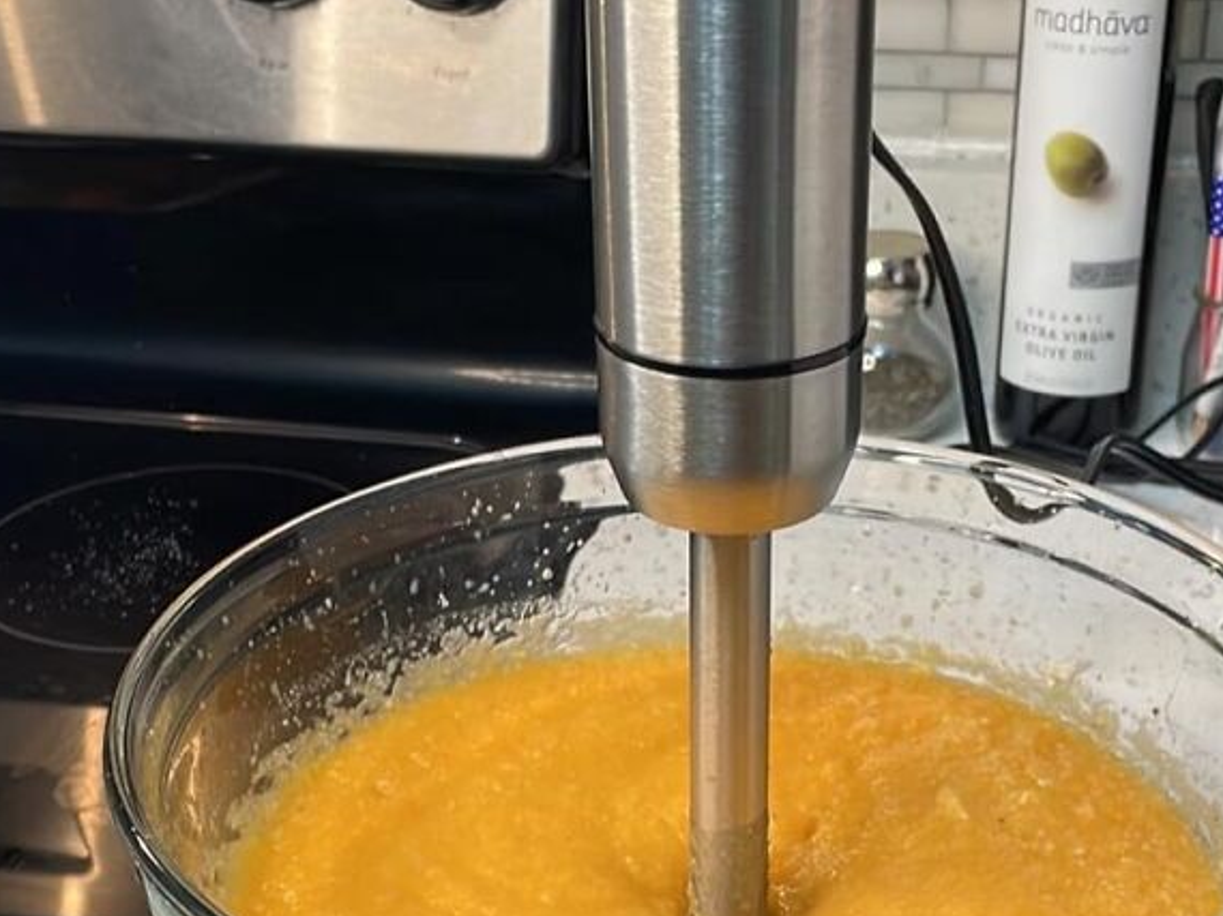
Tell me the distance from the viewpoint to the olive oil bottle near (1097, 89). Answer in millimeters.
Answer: 981 mm
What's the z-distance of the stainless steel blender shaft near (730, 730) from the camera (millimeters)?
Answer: 707 mm
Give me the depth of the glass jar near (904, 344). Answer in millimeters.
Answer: 1035 mm
